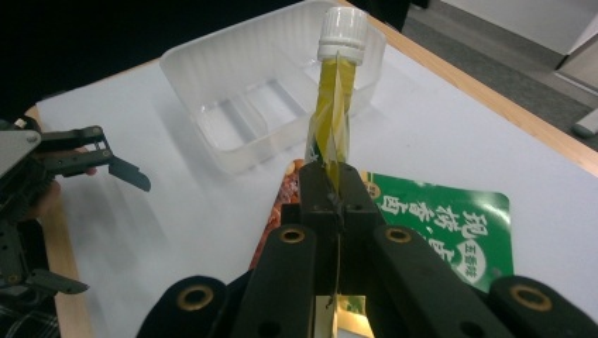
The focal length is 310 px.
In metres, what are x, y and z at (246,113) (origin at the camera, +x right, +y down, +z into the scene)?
(-0.070, -0.074, 0.413)

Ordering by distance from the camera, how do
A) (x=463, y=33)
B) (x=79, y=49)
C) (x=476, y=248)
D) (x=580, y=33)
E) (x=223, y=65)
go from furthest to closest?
(x=463, y=33) > (x=580, y=33) > (x=79, y=49) > (x=223, y=65) > (x=476, y=248)

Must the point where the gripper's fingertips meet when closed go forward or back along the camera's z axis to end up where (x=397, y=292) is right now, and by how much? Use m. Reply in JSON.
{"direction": "back", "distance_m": 0.055}

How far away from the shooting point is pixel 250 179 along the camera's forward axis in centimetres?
35.1

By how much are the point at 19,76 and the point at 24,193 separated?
1.138 metres

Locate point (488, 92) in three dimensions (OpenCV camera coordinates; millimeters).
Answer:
(280, -113, 448)

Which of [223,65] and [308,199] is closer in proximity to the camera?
[308,199]

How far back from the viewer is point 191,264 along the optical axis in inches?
11.78

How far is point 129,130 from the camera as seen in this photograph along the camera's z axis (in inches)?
16.04

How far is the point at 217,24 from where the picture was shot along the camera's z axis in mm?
1359

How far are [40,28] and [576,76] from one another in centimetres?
209.7

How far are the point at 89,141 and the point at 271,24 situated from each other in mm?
254

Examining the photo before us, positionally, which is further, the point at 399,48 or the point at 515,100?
the point at 515,100

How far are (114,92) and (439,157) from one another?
0.458m

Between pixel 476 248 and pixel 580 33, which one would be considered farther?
pixel 580 33

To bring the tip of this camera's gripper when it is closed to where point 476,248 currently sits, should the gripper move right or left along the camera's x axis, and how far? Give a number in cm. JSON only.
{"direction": "right", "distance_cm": 15.7}

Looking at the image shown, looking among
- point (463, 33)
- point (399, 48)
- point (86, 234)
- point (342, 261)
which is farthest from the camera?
point (463, 33)

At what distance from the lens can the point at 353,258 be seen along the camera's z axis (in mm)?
79

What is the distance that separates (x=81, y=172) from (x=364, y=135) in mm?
304

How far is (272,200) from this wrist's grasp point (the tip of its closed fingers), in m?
0.227

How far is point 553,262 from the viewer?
28.4 cm

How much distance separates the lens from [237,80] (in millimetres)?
422

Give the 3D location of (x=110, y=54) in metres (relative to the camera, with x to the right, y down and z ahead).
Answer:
(-0.723, -0.442, 1.173)

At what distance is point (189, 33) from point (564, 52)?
164.8 cm

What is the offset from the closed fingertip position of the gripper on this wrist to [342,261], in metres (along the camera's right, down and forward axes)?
(0.002, 0.017, -0.033)

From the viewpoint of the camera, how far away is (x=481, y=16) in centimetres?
155.8

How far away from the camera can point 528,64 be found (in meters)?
1.445
